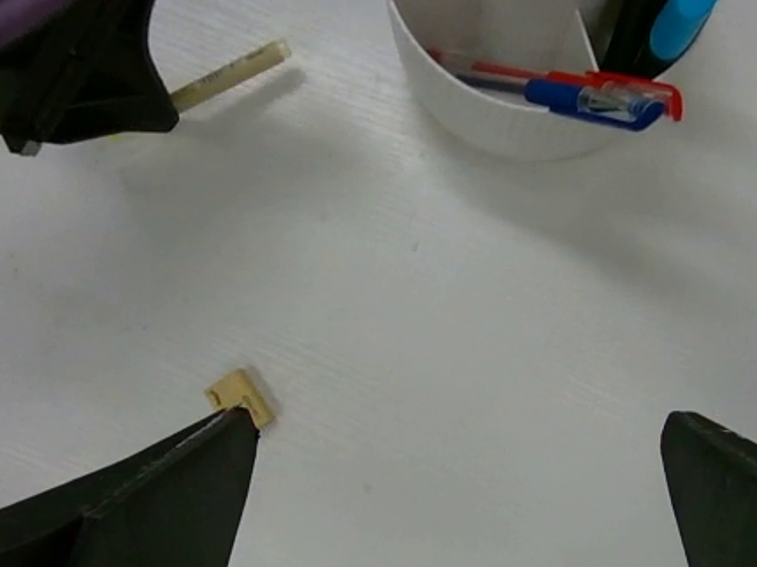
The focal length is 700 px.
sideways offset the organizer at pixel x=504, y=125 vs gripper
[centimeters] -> 2.1 centimeters to the right
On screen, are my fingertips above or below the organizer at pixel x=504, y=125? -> below
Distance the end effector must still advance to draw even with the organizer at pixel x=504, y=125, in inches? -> 7.4 inches
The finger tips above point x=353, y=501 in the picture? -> yes
